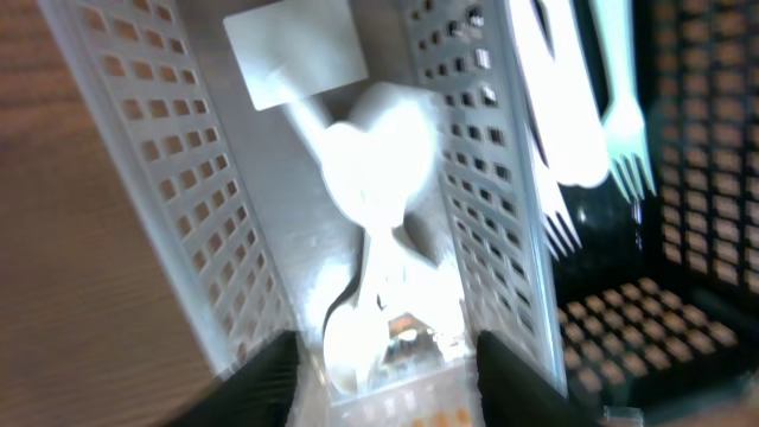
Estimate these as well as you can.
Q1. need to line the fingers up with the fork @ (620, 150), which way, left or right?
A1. right

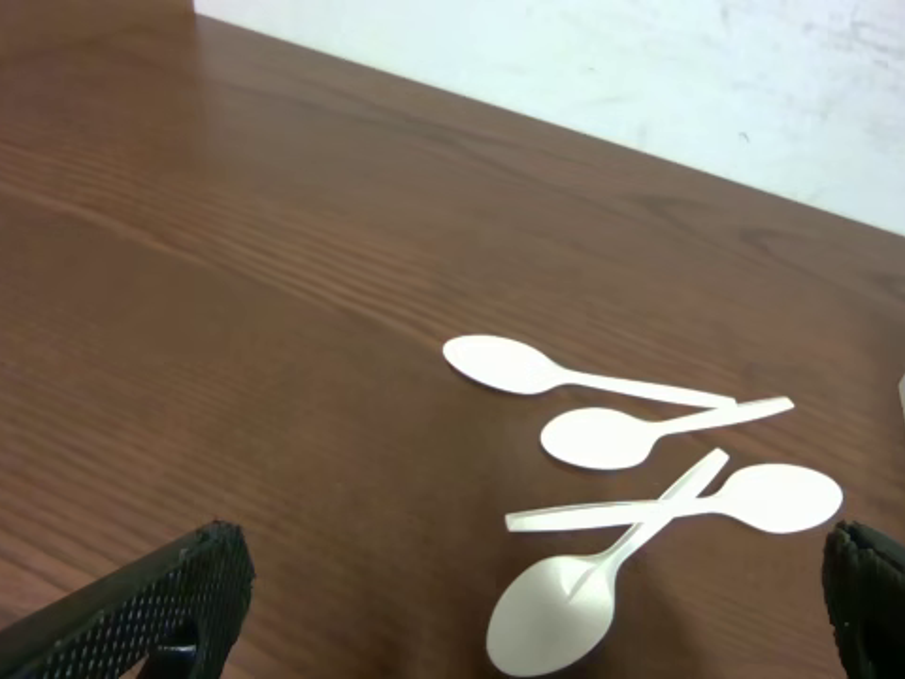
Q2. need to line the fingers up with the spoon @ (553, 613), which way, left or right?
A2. right

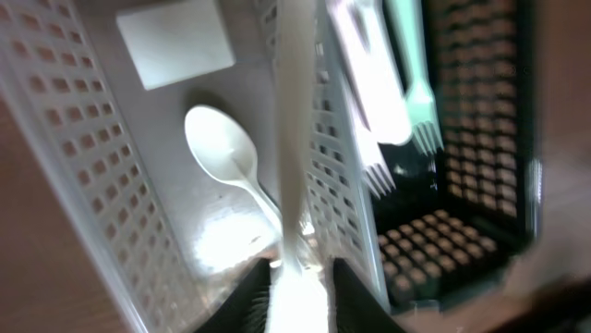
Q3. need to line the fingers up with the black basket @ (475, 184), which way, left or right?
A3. right

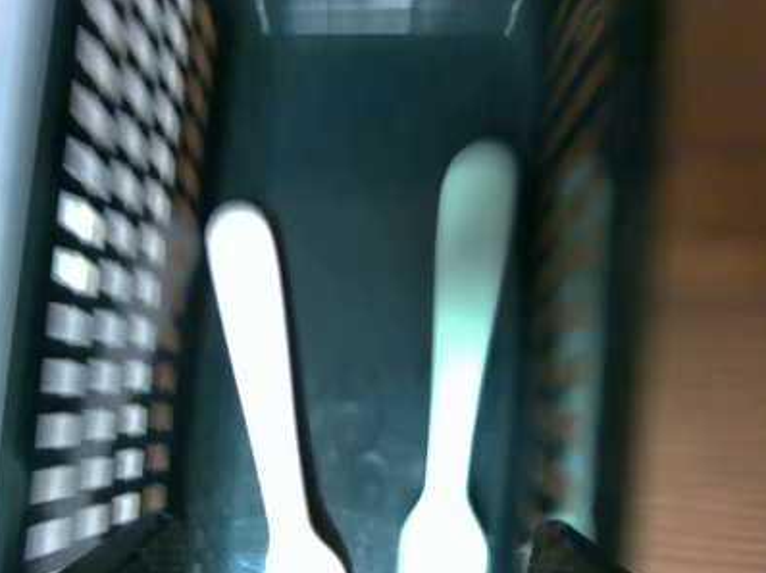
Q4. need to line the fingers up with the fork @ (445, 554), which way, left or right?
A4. right

